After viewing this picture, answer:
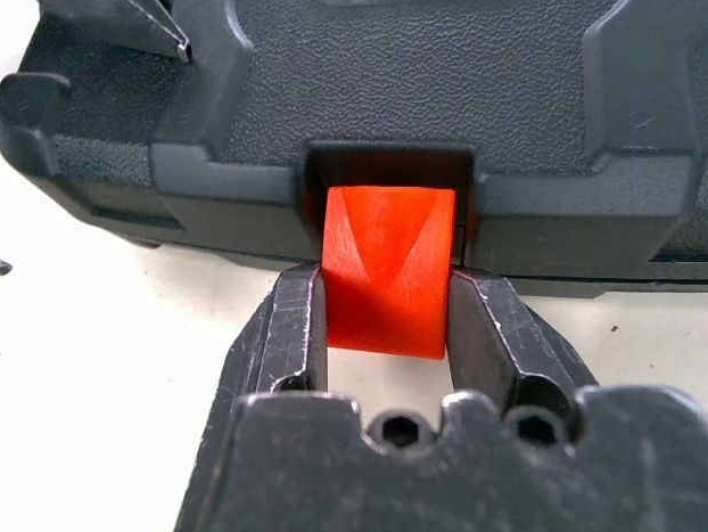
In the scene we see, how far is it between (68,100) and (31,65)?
0.065 ft

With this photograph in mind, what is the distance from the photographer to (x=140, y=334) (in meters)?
0.15

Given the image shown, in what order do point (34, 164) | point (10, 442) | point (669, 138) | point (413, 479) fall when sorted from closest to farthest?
1. point (413, 479)
2. point (669, 138)
3. point (34, 164)
4. point (10, 442)

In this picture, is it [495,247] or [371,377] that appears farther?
[371,377]

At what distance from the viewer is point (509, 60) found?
96 mm

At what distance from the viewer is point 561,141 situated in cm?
8.8

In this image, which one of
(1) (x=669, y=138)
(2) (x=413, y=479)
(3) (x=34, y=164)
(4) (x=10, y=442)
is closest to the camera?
(2) (x=413, y=479)

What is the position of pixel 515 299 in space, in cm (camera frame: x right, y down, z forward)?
(3.1, 0.6, 8.8)

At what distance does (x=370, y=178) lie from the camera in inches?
3.96

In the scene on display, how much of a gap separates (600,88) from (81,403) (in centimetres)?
17.0

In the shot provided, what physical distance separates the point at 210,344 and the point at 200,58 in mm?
85

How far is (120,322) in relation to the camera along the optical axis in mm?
154

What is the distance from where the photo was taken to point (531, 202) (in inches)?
3.45

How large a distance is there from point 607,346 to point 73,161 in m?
0.15

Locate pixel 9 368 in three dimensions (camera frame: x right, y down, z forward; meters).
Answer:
(-0.120, 0.036, 0.154)

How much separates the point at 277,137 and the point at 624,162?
0.230 ft

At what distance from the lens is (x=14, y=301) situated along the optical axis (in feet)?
0.54

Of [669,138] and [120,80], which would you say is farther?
[120,80]

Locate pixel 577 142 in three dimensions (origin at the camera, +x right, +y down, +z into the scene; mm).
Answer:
(44, -24, 87)

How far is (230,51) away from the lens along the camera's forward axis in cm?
11.1

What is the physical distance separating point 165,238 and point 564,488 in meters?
0.12

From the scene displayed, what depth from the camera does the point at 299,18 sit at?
0.11 metres

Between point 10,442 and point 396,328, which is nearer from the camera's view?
point 396,328
